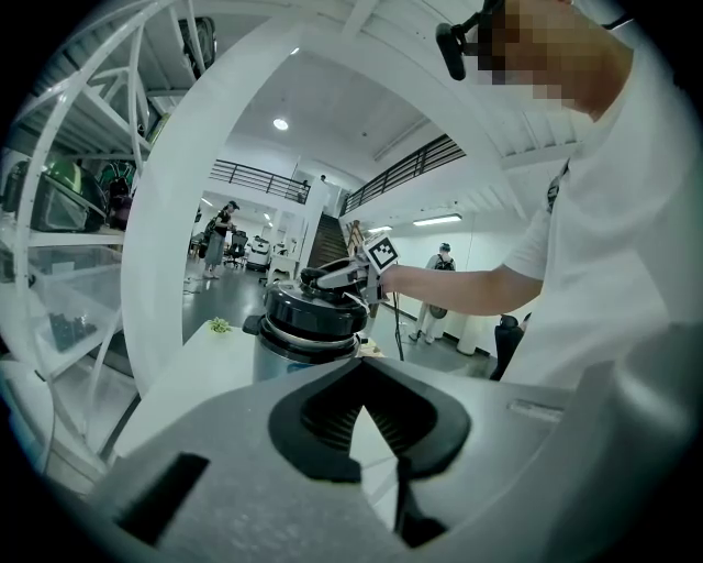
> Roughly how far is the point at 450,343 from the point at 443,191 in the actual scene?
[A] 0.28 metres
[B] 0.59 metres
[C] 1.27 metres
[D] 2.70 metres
[D] 2.70 metres
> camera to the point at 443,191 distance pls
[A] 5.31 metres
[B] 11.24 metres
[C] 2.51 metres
[C] 2.51 metres
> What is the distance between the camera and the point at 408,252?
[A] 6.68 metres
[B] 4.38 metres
[B] 4.38 metres
